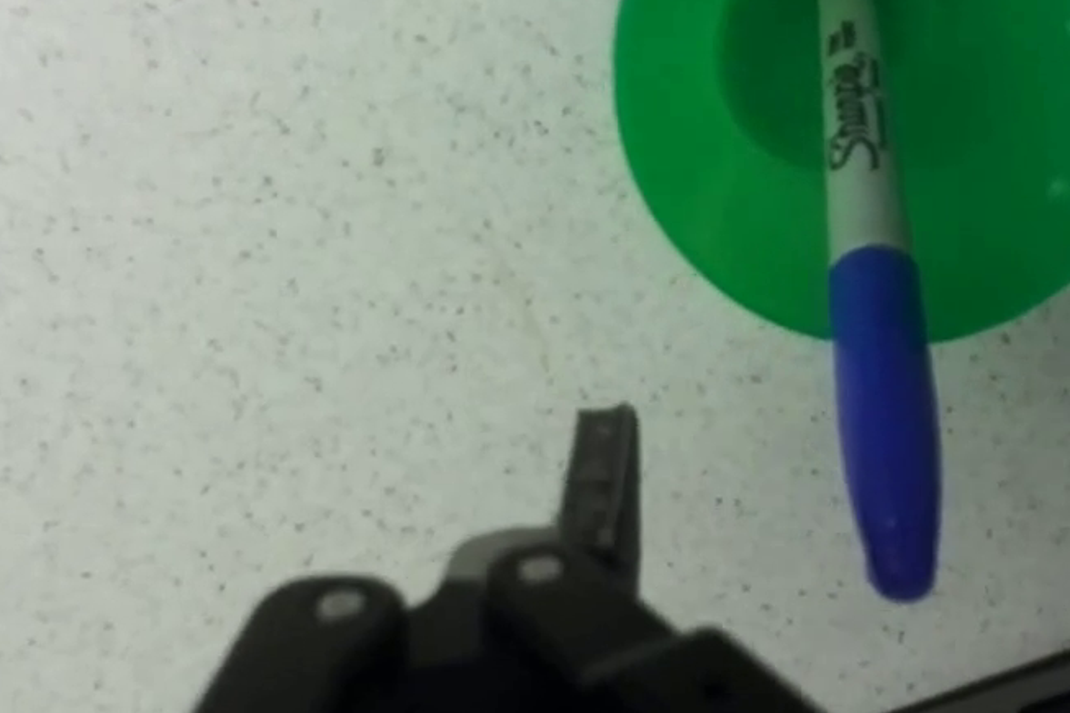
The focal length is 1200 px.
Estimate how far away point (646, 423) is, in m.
0.262
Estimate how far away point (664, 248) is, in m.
0.251
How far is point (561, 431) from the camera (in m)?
0.262
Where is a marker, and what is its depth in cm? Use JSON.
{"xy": [877, 310], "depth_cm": 16.0}
